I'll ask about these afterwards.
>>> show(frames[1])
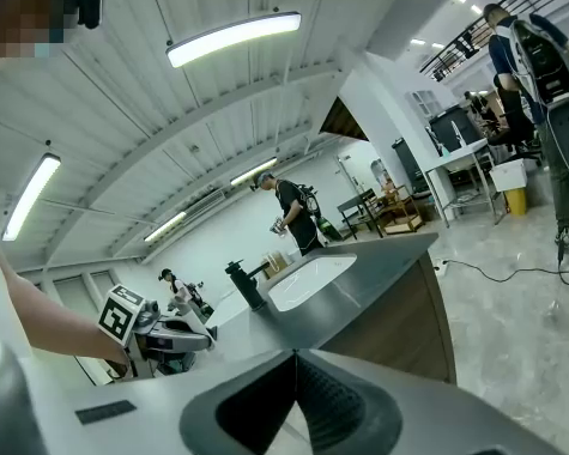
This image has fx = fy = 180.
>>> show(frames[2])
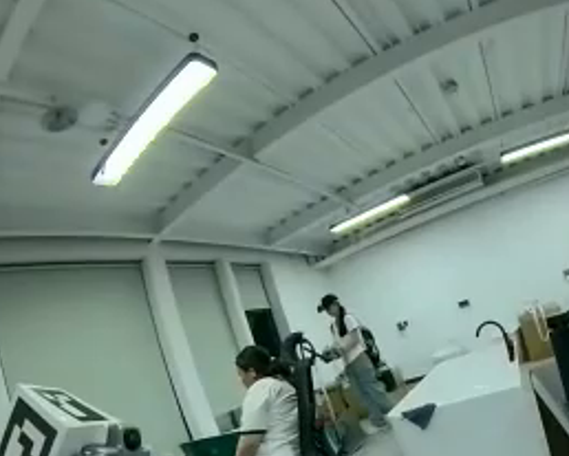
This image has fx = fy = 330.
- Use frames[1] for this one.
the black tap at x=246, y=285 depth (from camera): 0.59m
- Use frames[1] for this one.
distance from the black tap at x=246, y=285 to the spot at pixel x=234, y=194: 4.05m
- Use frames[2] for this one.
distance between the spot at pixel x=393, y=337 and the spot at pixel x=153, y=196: 3.33m
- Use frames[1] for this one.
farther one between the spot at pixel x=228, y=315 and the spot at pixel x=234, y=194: the spot at pixel x=234, y=194
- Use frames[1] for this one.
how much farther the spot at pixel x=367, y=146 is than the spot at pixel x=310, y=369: 4.59m
